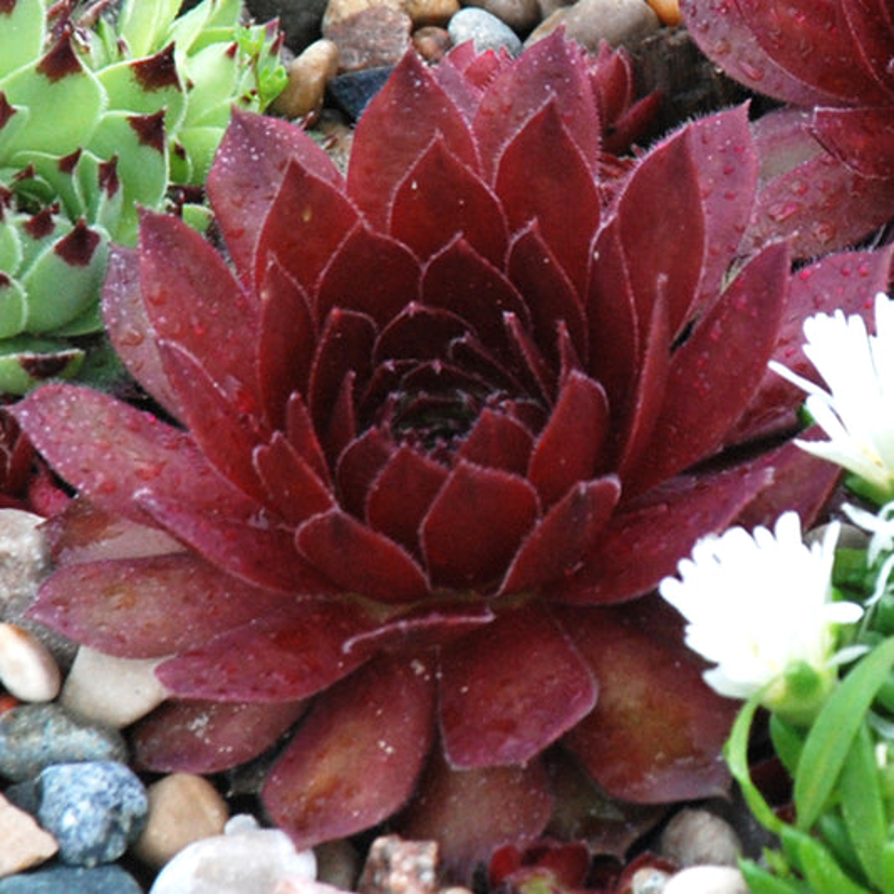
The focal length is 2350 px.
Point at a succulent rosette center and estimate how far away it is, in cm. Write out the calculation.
Location: (440, 452)
Edges: (218, 767), (735, 109)
Apparent size = √((735 − 218)² + (767 − 109)²) = 837 px
Real size ≈ 12.3 cm
Distance from the camera = focal length × real size / apparent size = 2350 × 12.3 / 837 = 34.5 cm
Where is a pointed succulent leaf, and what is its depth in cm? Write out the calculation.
Location: (148, 602)
Edges: (31, 609), (279, 602)
Apparent size = √((279 − 31)² + (609 − 602)²) = 248 px
Real size ≈ 3.7 cm
Distance from the camera = focal length × real size / apparent size = 2350 × 3.7 / 248 = 35.1 cm
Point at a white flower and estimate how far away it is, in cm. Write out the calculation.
Location: (760, 606)
Edges: (686, 643), (831, 569)
Apparent size = √((831 − 686)² + (643 − 569)²) = 163 px
Real size ≈ 2.1 cm
Distance from the camera = focal length × real size / apparent size = 2350 × 2.1 / 163 = 30.3 cm
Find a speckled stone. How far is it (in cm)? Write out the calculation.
Location: (91, 810)
Edges: (39, 784), (138, 834)
Apparent size = √((138 − 39)² + (834 − 784)²) = 111 px
Real size ≈ 1.6 cm
Distance from the camera = focal length × real size / apparent size = 2350 × 1.6 / 111 = 33.9 cm
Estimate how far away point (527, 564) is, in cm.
32.7
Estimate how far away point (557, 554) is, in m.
0.328
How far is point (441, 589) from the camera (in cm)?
34.2
